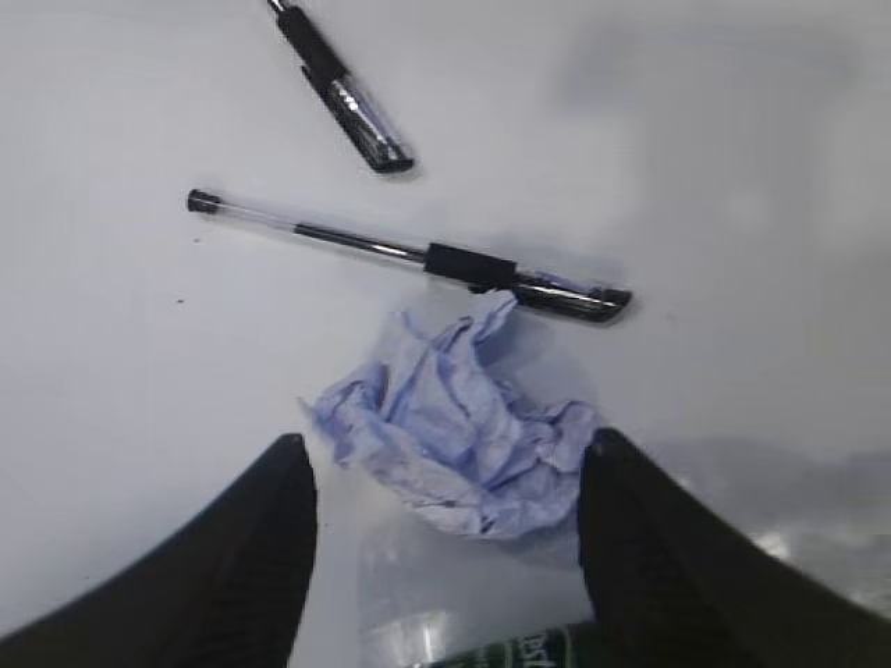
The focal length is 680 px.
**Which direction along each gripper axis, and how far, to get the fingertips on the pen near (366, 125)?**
Left: 0.023 meters, up: 0.034 meters, forward: 0.136 meters

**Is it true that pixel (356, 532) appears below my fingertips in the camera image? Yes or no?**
Yes

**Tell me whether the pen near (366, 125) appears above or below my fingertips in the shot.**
Above

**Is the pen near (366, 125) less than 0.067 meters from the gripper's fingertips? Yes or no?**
No

